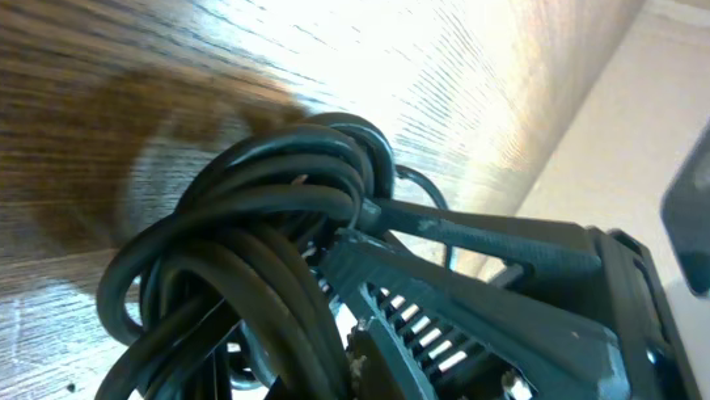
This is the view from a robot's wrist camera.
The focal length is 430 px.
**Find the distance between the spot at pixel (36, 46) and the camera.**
I'd say 6.9 centimeters.

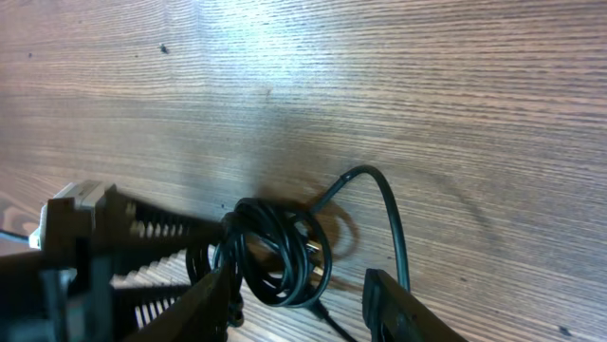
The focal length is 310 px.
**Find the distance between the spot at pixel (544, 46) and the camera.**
I'd say 15.1 centimeters.

